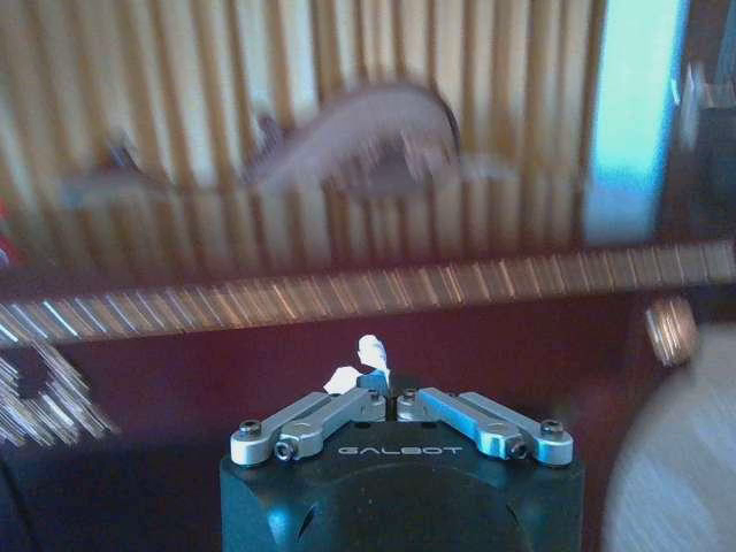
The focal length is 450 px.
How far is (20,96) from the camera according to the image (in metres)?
2.108

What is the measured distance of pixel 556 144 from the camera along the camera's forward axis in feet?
8.147

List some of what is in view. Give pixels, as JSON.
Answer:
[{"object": "white paper scrap", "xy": [366, 359]}]

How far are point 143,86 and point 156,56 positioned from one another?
0.158 meters

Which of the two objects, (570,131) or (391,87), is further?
(570,131)

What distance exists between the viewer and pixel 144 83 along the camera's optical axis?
2.178 m

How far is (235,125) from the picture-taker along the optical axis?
2.285 m

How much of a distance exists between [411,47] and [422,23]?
4.82 inches

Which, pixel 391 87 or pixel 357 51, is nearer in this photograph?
pixel 391 87

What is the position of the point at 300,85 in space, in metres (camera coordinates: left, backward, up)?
(0.306, -2.212, 0.954)

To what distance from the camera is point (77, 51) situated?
2.084 meters

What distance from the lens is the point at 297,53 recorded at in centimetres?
216.0

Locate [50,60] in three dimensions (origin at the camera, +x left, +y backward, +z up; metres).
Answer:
(1.461, -2.082, 1.021)

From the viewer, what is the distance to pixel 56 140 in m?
2.207

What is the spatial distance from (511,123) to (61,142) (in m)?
2.321

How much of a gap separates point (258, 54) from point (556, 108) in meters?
1.572

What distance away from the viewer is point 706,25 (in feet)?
4.704
